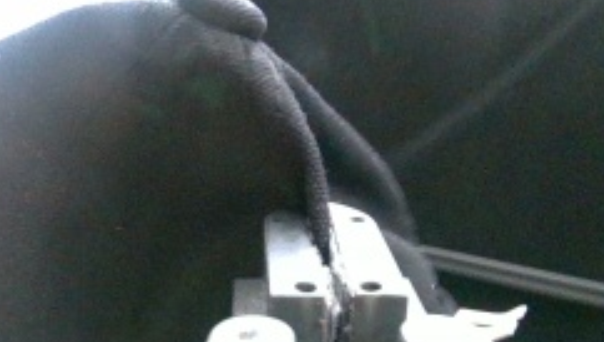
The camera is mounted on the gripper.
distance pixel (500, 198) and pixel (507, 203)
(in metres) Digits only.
0.018

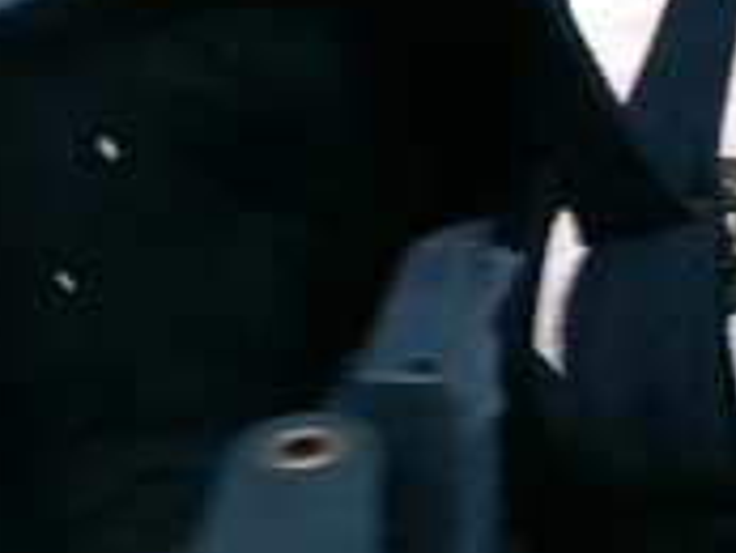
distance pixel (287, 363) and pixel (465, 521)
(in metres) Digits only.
0.128

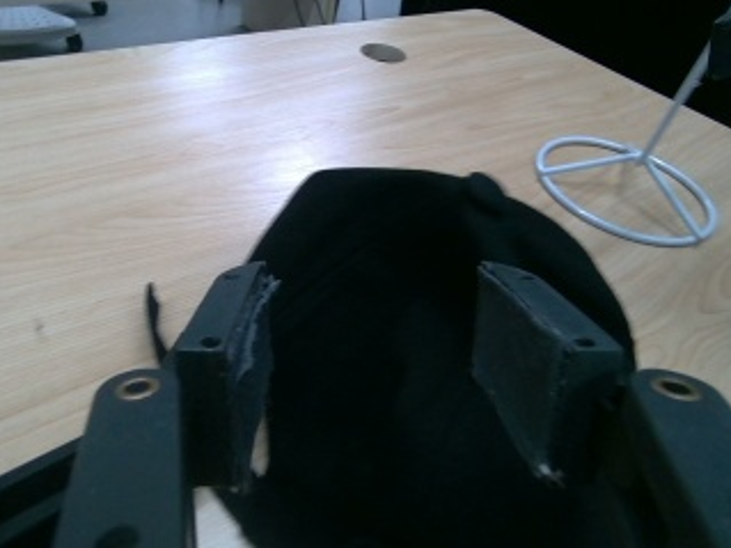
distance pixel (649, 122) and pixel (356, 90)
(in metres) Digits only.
0.290

